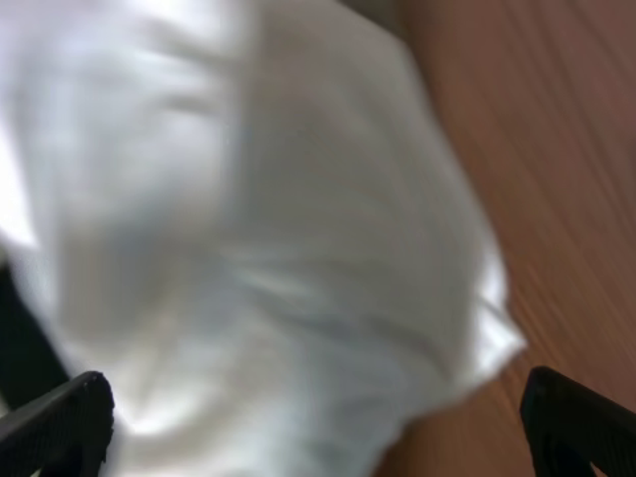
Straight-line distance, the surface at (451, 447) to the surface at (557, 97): 29 centimetres.
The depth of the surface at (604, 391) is 38 centimetres.
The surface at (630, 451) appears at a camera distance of 6 centimetres.
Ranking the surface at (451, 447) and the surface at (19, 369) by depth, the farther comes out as the surface at (451, 447).
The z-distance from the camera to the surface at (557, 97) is 35 centimetres.
